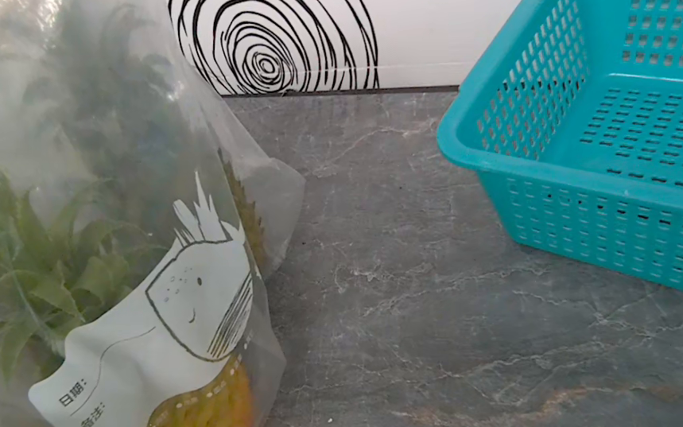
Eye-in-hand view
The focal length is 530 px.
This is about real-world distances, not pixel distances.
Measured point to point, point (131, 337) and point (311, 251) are 24.1 cm apart.
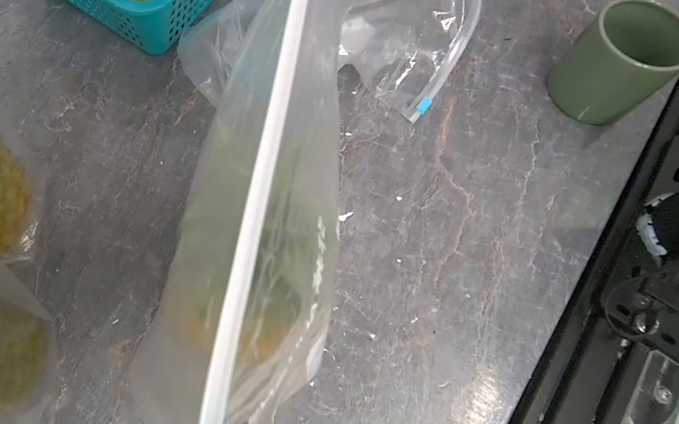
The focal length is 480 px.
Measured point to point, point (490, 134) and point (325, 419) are 30.8 cm apart.
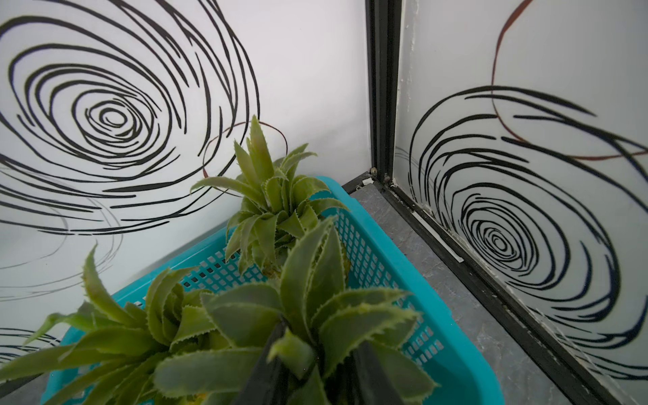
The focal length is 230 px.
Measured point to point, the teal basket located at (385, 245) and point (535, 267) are 18.2 cm apart.
